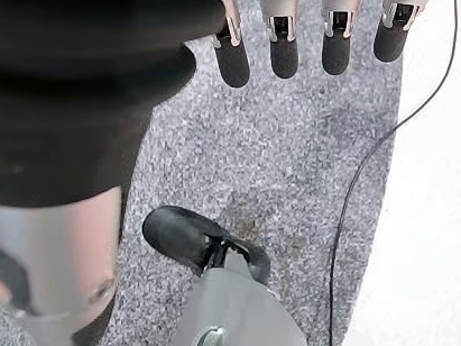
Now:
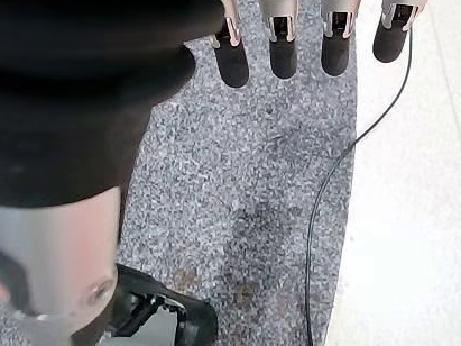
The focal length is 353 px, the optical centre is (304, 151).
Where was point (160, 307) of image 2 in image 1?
[229, 248]
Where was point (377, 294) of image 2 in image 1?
[405, 260]
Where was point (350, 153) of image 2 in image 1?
[391, 135]
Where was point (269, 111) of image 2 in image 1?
[322, 92]
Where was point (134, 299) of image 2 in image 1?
[207, 239]
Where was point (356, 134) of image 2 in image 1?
[398, 119]
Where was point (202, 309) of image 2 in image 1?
[261, 254]
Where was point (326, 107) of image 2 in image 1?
[373, 92]
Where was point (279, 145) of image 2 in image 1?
[329, 123]
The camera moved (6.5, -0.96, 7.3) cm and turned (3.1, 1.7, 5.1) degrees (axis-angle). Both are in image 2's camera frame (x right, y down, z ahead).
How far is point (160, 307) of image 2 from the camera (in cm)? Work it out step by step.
Same point in image 1: (229, 248)
Lens distortion: small
With the camera's turn undone = (229, 248) rotated by (-3.1, -1.7, -5.1) degrees = (227, 277)
Disparity in x = 227 - 160 = 67 px
Pixels from centre = 227 - 304 = -77 px
Depth = (focal length * move right - pixels from centre * move ahead) / disparity = (353 * 6.5 - (-77) * 7.3) / 67 = (2294.5 - (-562.1)) / 67 = 2856.6 / 67 = 42.6 cm
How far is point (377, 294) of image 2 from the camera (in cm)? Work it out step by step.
Same point in image 1: (405, 260)
Lens distortion: small
With the camera's turn undone = (405, 260) rotated by (-3.1, -1.7, -5.1) degrees = (406, 271)
Disparity in x = 406 - 377 = 29 px
Pixels from centre = 406 - 304 = 102 px
Depth = (focal length * move right - pixels from centre * move ahead) / disparity = (353 * 6.5 - 102 * 7.3) / 29 = (2294.5 - 744.6) / 29 = 1549.9 / 29 = 53.4 cm
